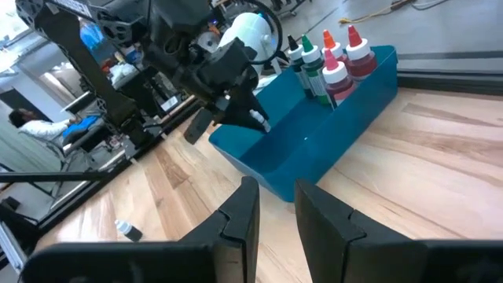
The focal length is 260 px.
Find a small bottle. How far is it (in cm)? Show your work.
Pixel: (362, 64)
Edges: (348, 53), (372, 51)
Size in pixels = √((372 − 348)² + (53 − 51)²) = 24 px
True size ≈ 3.0 cm
Distance from the camera = focal length × true size ÷ size in pixels = 260 × 3.0 ÷ 24 = 32.5 cm
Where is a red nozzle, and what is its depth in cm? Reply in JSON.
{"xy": [355, 39], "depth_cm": 31.6}
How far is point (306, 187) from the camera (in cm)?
9.4
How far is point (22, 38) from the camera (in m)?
3.645
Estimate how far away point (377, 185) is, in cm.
27.6
